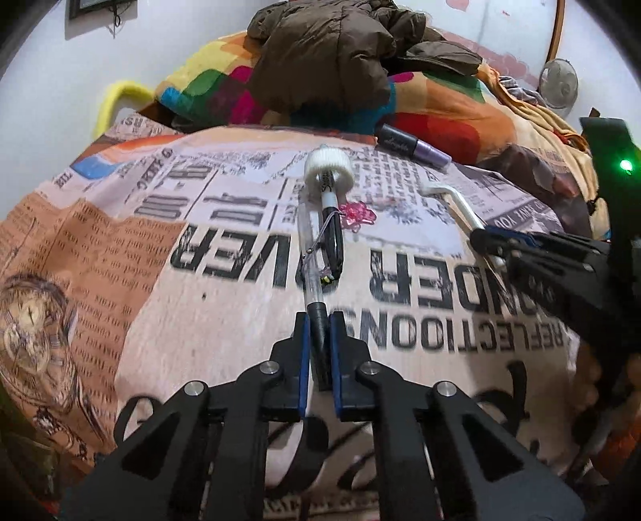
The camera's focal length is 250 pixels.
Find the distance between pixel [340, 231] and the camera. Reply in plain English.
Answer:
Looking through the camera, pixel [340, 231] is about 156 mm away.
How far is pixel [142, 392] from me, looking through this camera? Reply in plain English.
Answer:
The depth of pixel [142, 392] is 97 mm.
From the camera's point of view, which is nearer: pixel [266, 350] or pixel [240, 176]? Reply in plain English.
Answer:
Looking at pixel [266, 350] and pixel [240, 176], what sits nearer the lens is pixel [266, 350].
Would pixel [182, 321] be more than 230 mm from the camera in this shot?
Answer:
No
